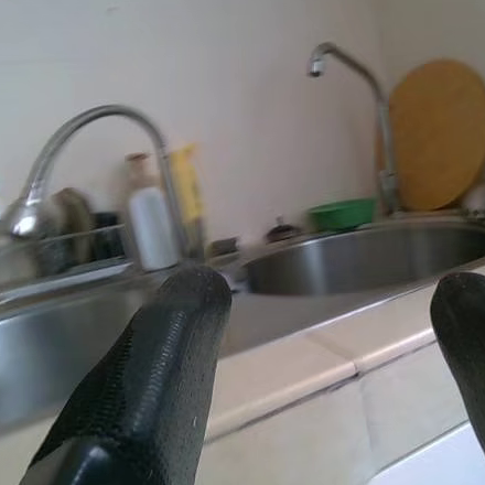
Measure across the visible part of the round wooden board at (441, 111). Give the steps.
Real size ≈ 28.4 cm
Endpoints: (436, 61), (451, 202)
Size in pixels = √((451 - 436)² + (202 - 61)²) = 142 px
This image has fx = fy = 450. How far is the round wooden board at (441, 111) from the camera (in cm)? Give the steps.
Depth = focal length × real size / size in pixels = 450 × 28.4 / 142 = 90.0 cm
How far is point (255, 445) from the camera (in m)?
0.27
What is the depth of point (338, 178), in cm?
95.7
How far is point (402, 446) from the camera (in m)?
0.32
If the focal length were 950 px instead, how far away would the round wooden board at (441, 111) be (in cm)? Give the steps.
Depth = focal length × real size / size in pixels = 950 × 28.4 / 142 = 190.0 cm
